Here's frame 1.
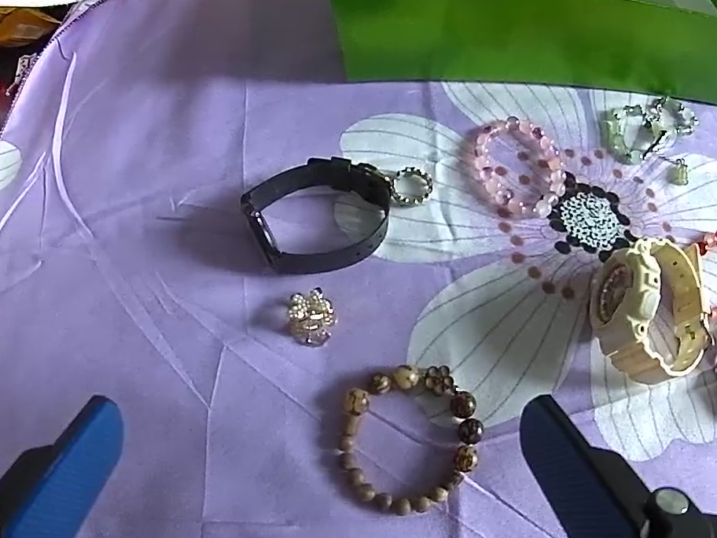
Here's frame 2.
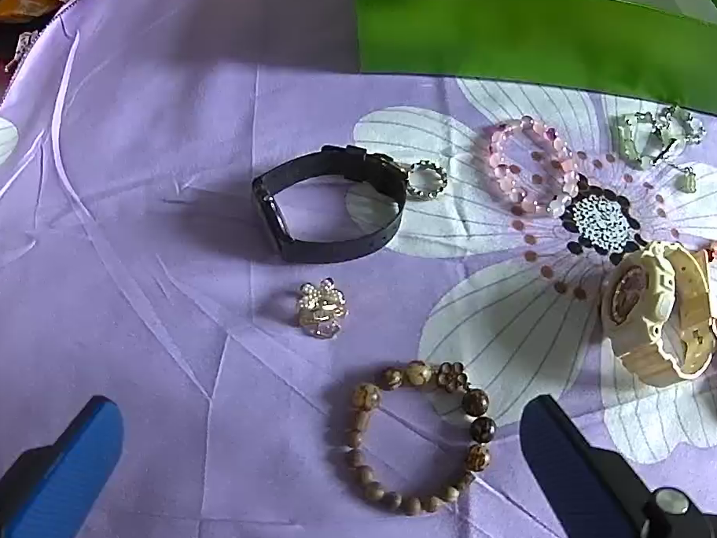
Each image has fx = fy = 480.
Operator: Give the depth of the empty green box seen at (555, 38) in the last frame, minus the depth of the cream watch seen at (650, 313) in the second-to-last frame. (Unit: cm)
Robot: 6.1
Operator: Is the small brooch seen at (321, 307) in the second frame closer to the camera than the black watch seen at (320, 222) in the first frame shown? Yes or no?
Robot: Yes.
